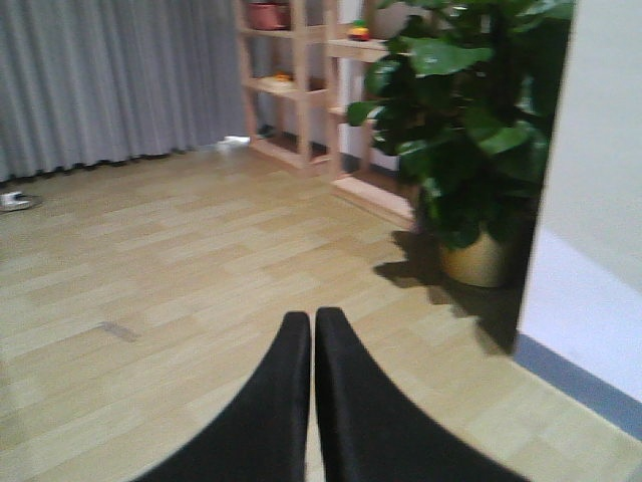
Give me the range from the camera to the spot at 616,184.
114.5cm or so.
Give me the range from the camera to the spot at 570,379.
139.0cm or so.
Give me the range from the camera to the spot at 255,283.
175.1cm or so.
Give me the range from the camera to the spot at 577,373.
136.7cm or so.
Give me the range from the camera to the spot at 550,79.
137.2cm or so.
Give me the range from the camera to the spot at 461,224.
167.3cm or so.
